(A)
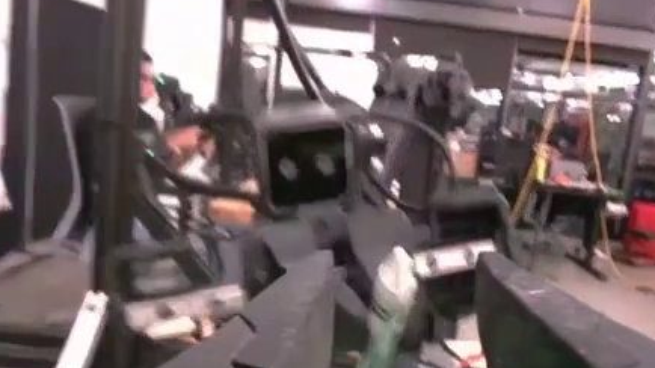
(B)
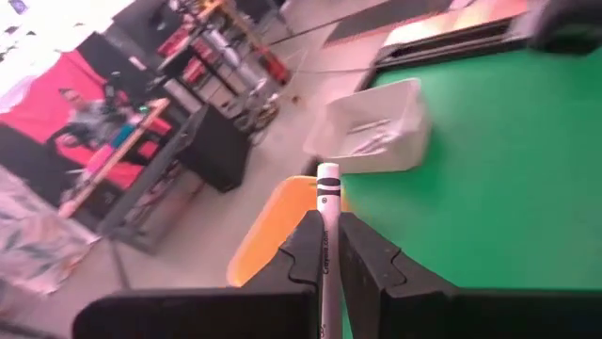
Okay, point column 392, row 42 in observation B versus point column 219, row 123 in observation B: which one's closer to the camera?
point column 392, row 42 in observation B
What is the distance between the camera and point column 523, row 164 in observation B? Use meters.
0.39
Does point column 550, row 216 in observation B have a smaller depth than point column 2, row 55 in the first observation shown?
Yes.
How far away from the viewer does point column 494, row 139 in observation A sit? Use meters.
3.75
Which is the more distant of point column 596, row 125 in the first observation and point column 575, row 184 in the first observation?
point column 596, row 125 in the first observation
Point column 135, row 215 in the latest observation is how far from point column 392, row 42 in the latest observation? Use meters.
3.08
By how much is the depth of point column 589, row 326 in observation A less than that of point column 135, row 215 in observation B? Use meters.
2.98
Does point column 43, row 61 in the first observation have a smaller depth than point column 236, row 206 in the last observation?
No.
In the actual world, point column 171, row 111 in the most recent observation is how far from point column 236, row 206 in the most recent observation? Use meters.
1.24
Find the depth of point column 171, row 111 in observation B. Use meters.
2.93
